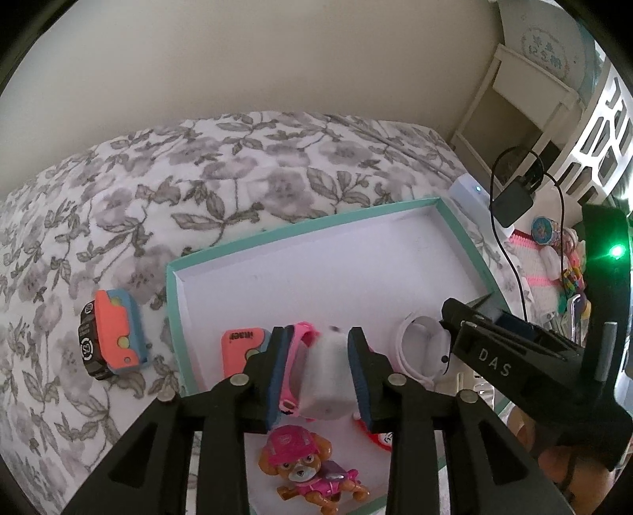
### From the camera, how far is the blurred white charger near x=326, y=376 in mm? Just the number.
118

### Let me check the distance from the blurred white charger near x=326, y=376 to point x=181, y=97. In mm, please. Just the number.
467

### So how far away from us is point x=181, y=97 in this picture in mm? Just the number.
294

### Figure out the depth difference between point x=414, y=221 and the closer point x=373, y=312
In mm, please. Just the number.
57

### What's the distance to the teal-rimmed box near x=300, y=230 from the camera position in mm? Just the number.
205

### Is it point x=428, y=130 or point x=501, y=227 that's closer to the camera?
point x=501, y=227

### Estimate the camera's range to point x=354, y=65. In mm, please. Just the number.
313

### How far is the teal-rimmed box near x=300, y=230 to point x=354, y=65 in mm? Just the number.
361

